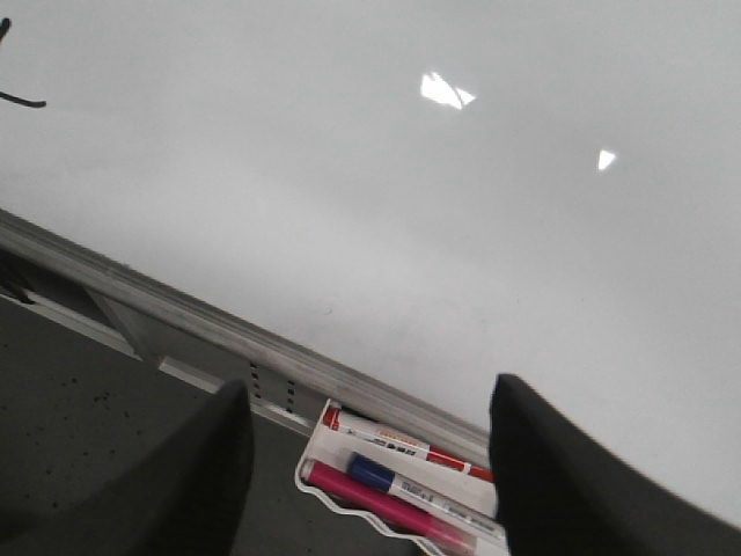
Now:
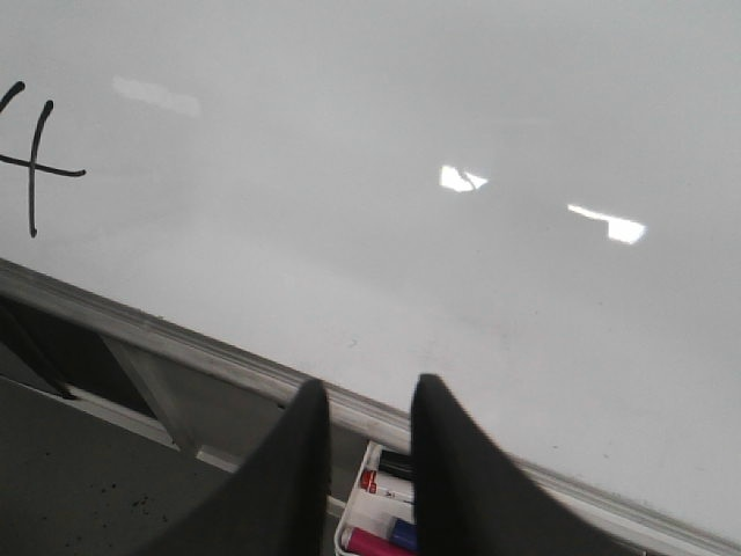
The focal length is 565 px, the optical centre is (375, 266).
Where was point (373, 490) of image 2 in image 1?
[335, 428]
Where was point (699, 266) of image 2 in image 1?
[683, 273]
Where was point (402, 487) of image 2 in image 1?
[364, 426]
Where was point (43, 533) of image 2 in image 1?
[2, 422]
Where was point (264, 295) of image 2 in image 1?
[239, 255]
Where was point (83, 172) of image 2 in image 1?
[44, 103]
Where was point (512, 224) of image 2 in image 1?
[503, 210]
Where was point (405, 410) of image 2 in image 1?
[378, 379]
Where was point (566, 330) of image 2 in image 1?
[543, 320]
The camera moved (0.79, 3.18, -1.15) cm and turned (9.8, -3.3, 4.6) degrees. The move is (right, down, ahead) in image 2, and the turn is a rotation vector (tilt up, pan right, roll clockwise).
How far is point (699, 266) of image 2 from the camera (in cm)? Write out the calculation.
In image 1: (683, 273)
Lens distortion: small
Without the rotation = (683, 273) rotated by (-9.8, 3.3, -4.6) degrees = (735, 345)
Parallax in y = 345 − 266 = 79 px
Pixels from centre = 345 − 266 = 79 px
Depth = (focal length × move down − pixels from centre × move ahead) ÷ parallax = (565 × 3.18 − 79 × (-1.15)) ÷ 79 = (1796.7 − (-90.85)) ÷ 79 = 1887.55 ÷ 79 = 23.9 cm
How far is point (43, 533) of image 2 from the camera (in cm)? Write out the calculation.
In image 1: (2, 422)
Lens distortion: small
Without the rotation = (2, 422) rotated by (-9.8, 3.3, -4.6) degrees = (42, 554)
Parallax in y = 554 − 533 = 21 px
Pixels from centre = 554 − 266 = 288 px
Depth = (focal length × move down − pixels from centre × move ahead) ÷ parallax = (565 × 3.18 − 288 × (-1.15)) ÷ 21 = (1796.7 − (-331.2)) ÷ 21 = 2127.9 ÷ 21 = 101.3 cm
